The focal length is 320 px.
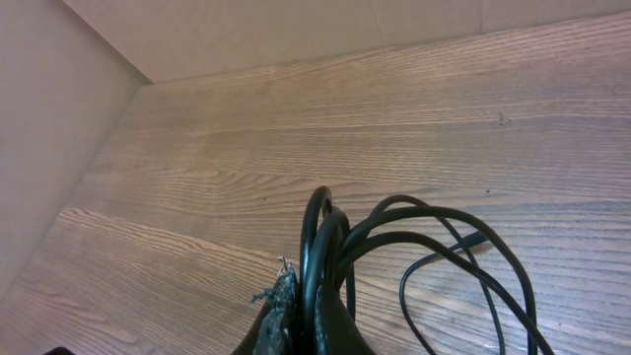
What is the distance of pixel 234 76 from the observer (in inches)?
27.96

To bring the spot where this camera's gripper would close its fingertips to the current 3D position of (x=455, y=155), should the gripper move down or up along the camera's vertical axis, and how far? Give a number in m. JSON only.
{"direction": "up", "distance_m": 0.060}

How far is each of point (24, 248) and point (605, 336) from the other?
1.003m

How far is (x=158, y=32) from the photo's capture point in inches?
27.15

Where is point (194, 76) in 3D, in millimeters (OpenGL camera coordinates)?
(-293, 247, -793)

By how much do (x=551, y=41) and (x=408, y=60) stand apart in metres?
0.182

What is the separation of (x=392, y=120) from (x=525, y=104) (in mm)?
160

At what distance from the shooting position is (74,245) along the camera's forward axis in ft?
2.194

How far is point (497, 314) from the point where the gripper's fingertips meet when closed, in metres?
0.279

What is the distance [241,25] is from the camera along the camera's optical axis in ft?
1.958

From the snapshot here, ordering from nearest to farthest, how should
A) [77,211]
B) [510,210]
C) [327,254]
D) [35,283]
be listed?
[327,254] < [510,210] < [35,283] < [77,211]

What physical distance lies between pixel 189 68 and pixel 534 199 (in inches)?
29.47

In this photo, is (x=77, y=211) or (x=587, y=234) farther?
(x=77, y=211)

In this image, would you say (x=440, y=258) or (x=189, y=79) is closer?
(x=440, y=258)

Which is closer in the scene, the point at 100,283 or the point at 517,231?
the point at 517,231

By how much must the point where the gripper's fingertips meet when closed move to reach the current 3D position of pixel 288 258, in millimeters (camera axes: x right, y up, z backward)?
(-31, -75, -326)

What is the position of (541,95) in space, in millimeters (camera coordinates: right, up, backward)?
(273, 96, -377)

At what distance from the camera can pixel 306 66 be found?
0.610 metres

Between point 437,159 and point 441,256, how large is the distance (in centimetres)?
12.2

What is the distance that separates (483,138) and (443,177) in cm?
6.9

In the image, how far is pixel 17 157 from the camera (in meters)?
0.702

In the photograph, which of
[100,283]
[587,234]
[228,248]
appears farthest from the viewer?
[100,283]

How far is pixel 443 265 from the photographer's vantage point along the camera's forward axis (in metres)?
0.335

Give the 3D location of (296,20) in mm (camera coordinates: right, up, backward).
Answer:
(-28, 268, -549)

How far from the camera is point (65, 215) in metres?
0.746

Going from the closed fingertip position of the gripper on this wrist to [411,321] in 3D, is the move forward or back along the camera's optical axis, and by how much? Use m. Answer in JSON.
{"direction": "forward", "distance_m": 0.226}

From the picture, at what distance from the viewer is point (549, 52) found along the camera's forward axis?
1.307 feet
